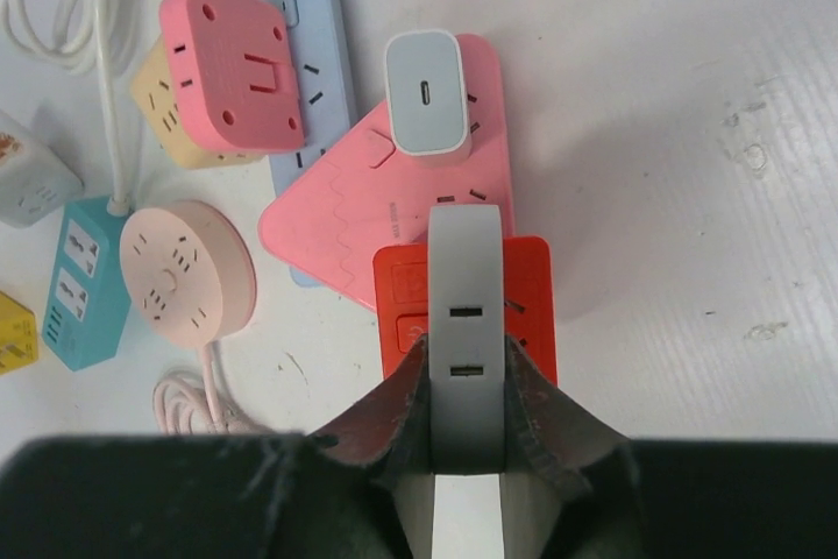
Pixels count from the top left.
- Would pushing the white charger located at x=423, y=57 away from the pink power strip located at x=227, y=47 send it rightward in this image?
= yes
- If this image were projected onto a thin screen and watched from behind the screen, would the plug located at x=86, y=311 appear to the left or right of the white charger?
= right
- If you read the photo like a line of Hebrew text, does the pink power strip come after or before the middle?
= after
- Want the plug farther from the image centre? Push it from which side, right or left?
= right
